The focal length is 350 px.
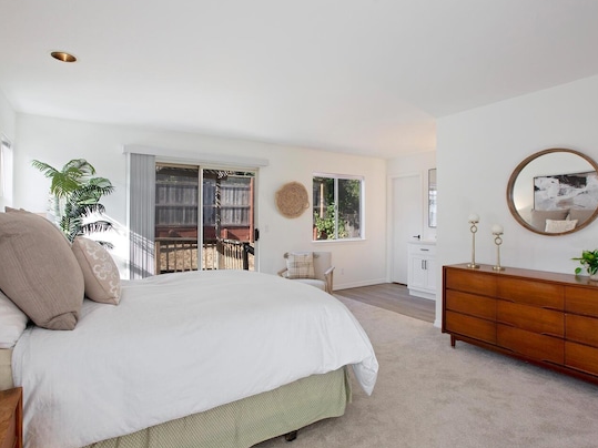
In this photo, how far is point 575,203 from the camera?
9.56 ft

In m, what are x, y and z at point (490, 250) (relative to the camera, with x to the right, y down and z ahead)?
(1.98, 0.27, 3.53)

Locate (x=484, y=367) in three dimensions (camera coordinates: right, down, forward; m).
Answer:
(1.57, 1.21, 2.90)

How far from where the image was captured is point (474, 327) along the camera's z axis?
3191 mm

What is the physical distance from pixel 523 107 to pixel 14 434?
4101 mm

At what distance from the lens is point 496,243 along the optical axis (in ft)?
10.7

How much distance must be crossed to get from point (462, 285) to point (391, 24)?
241 cm

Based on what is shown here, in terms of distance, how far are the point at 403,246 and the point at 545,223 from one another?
11.4 feet

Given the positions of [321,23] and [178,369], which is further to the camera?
[321,23]

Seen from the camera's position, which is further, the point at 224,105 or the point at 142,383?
the point at 224,105

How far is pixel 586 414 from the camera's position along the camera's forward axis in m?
2.20

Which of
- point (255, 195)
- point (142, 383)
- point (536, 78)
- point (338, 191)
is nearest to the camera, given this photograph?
point (142, 383)

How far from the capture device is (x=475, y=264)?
11.3 ft

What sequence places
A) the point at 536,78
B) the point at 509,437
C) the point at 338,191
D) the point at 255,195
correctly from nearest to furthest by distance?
1. the point at 509,437
2. the point at 536,78
3. the point at 255,195
4. the point at 338,191

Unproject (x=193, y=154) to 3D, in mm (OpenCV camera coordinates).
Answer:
(-1431, -945, 4759)

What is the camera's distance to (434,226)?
5.88 meters

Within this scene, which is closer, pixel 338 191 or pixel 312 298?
pixel 312 298

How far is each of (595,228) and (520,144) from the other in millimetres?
987

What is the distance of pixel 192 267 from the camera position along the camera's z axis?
4966mm

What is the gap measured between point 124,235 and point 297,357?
336cm

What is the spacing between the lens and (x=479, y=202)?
3630 millimetres

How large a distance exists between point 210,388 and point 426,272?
456cm

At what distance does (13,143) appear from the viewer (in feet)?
12.5
